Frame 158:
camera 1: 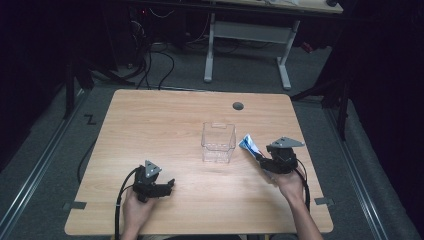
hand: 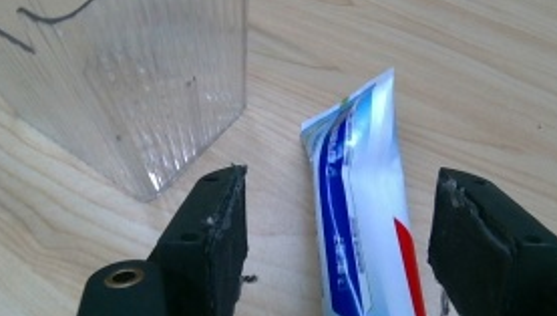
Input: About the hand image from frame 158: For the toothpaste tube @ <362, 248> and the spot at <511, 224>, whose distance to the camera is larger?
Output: the toothpaste tube @ <362, 248>
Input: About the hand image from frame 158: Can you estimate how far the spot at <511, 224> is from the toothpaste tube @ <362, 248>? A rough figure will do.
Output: 0.09 metres
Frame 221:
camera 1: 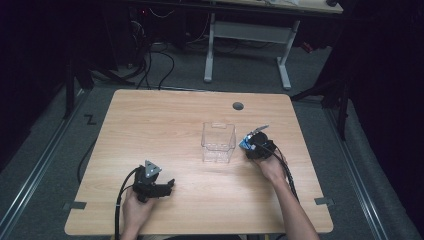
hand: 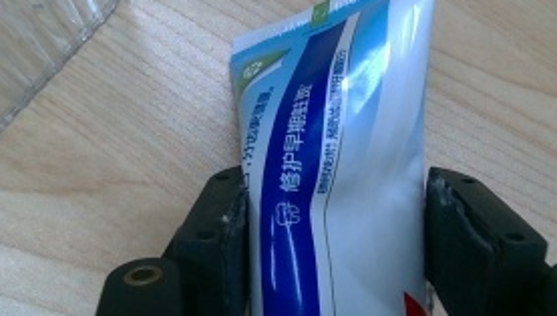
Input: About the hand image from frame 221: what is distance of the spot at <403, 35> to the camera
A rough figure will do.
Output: 0.09 metres
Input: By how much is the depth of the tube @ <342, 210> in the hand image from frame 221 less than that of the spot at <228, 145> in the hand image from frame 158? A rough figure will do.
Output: 0.15 metres
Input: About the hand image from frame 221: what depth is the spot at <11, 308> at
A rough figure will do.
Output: 0.10 metres
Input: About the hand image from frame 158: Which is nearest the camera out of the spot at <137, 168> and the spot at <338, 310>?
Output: the spot at <338, 310>
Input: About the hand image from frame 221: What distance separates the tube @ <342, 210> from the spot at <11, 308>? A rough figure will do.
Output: 0.08 metres
